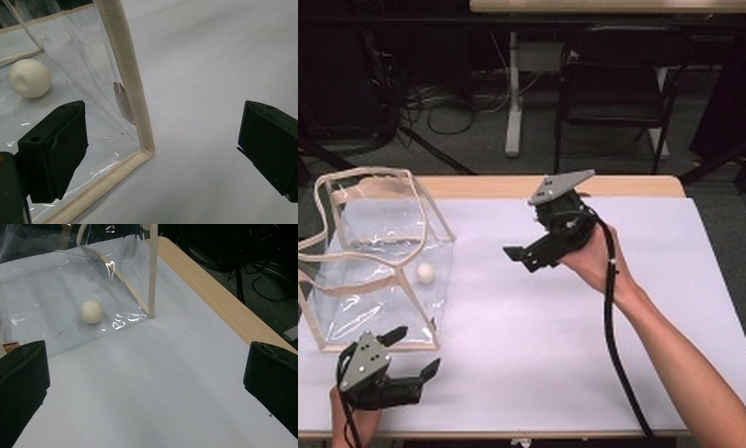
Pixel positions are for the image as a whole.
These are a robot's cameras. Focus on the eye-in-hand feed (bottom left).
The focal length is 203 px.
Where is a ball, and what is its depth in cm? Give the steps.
Pixel: (90, 311)
Endpoints: (93, 299), (93, 324)
Span in the image = 324 - 299 = 25 px
Actual span ≈ 4.1 cm
Depth = focal length · actual span / span in the image = 203 · 4.1 / 25 = 33.3 cm
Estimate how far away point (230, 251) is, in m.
1.45
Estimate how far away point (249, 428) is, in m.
0.27
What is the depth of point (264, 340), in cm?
38.1
